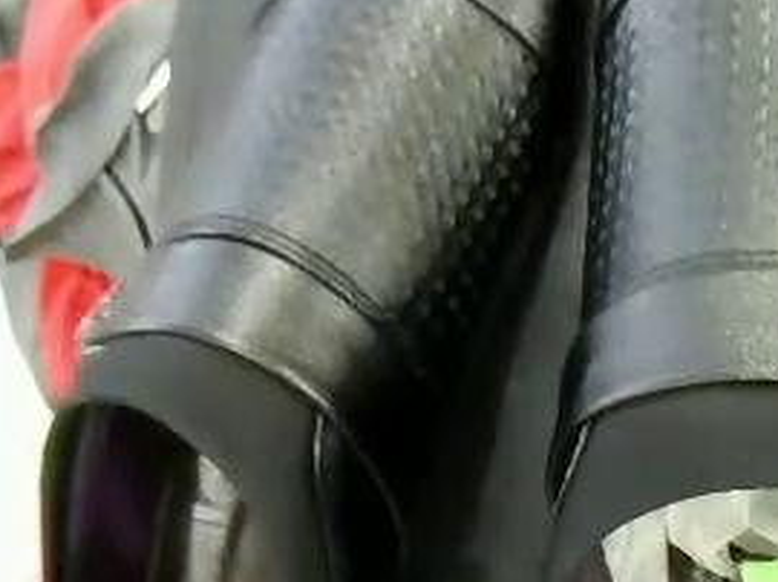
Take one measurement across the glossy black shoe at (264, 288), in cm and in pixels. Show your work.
Real span ≈ 6.8 cm
Endpoints: (150, 251), (465, 353)
Span in pixels = √((465 − 150)² + (353 − 251)²) = 331 px
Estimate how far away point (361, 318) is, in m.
0.195
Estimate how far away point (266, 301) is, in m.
0.186
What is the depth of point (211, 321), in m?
0.183
